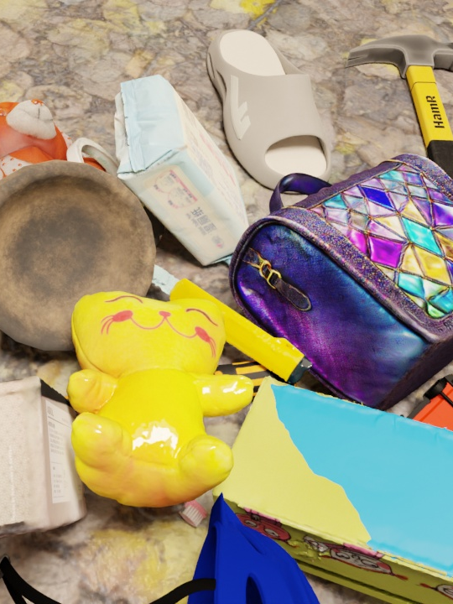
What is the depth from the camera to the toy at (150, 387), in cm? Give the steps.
Edge pixels: (173, 293), (173, 506)
True size across the line of sight ≈ 16.2 cm
Size in the image = 506 − 293 = 213 px
Focal length ≈ 770 px
Depth = focal length × true size ÷ size in the image = 770 × 16.2 ÷ 213 = 58.6 cm
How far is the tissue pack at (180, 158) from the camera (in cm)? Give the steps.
Edge pixels: (116, 95), (236, 246)
True size across the line of sight ≈ 18.4 cm
Size in the image = √((236 − 116)² + (246 − 95)²) = 193 px
Depth = focal length × true size ÷ size in the image = 770 × 18.4 ÷ 193 = 73.4 cm
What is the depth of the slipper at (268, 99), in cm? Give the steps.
Edge pixels: (229, 30), (275, 186)
True size across the line of sight ≈ 18.7 cm
Size in the image = √((275 − 229)² + (186 − 30)²) = 163 px
Depth = focal length × true size ÷ size in the image = 770 × 18.7 ÷ 163 = 88.3 cm
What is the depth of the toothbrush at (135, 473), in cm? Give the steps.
Edge pixels: (77, 470), (222, 470)
True size across the line of sight ≈ 11.6 cm
Size in the image = 222 − 77 = 145 px
Depth = focal length × true size ÷ size in the image = 770 × 11.6 ÷ 145 = 61.6 cm
